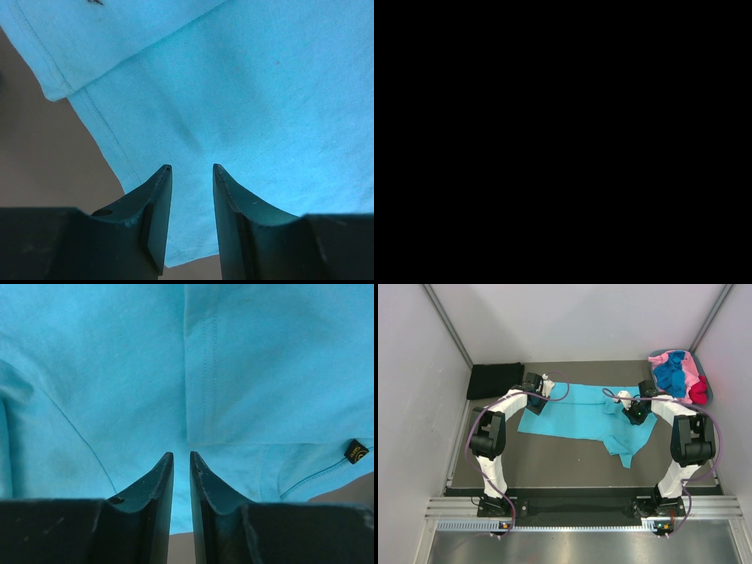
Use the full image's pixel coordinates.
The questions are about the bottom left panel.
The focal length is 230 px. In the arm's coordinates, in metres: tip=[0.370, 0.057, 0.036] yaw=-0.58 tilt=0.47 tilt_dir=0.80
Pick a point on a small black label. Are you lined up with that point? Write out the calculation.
Small black label: at (356, 451)
Where the gripper would land: (178, 443)
Offset right in the image: about 0.137 m
Offset up in the image: about -0.008 m
Image right, in the arm's axes = (cos(yaw), sin(yaw)) = (cos(-0.58), sin(-0.58)) = (0.836, -0.548)
Image up, in the arm's axes = (-sin(yaw), cos(yaw)) = (0.548, 0.836)
Move = offset right * image right + offset up * image up = 0.137 * (0.836, -0.548) + (-0.008) * (0.548, 0.836) = (0.110, -0.082) m
Target = tip + move = (0.370, 0.057) + (0.110, -0.082) = (0.480, -0.025) m
Distance to move = sqrt(0.110^2 + (-0.082)^2) = 0.137 m
Lined up (within 0.02 m)? 0.137 >= 0.02, so no
